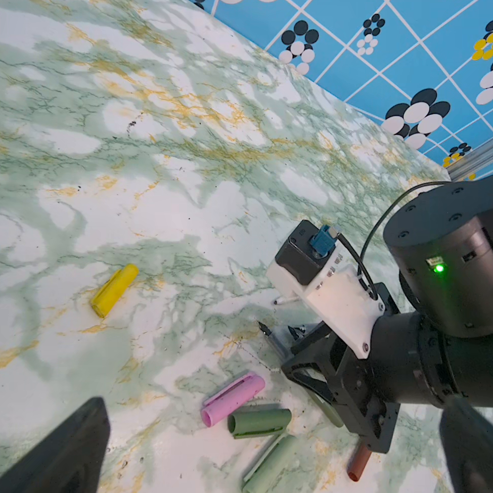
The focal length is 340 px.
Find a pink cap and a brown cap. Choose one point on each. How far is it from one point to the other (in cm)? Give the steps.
Pink cap: at (233, 400), depth ≈ 26.4 cm
Brown cap: at (358, 462), depth ≈ 31.6 cm
Gap across the image ≈ 13.7 cm
Depth gap = 31.6 - 26.4 = 5.2 cm
Distance = √(gap across the image² + depth gap²) = √(13.7² + 5.2²) = 14.7 cm
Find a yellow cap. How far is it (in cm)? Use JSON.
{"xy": [114, 290], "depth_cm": 24.7}
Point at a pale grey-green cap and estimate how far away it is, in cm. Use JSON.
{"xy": [268, 467], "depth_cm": 26.2}
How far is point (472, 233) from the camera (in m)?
0.161
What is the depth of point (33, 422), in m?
0.197
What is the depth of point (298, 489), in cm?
27.7
